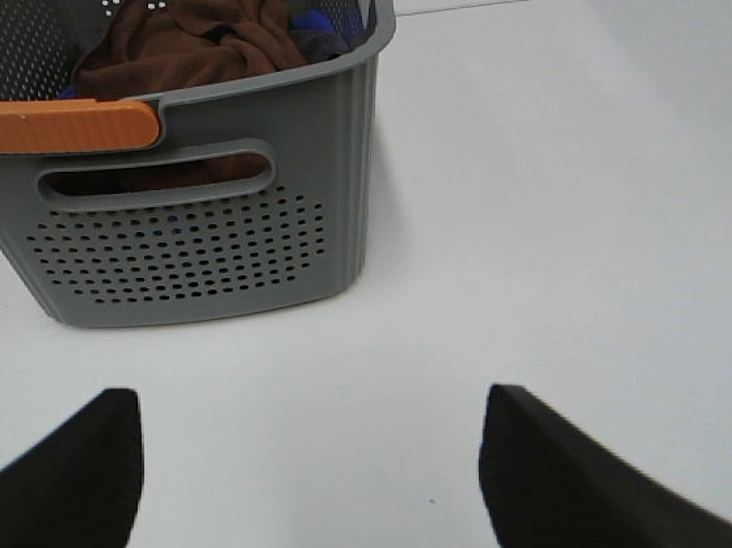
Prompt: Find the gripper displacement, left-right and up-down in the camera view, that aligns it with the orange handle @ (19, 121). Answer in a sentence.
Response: To face the orange handle @ (19, 121) head-on, the hand should translate 13.0 centimeters left and 2.7 centimeters up.

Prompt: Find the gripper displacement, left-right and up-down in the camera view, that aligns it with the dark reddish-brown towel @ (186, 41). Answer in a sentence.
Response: To face the dark reddish-brown towel @ (186, 41) head-on, the hand should translate 8.7 centimeters left and 5.4 centimeters up.

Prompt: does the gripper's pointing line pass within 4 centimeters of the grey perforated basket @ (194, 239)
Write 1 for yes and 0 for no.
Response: 0

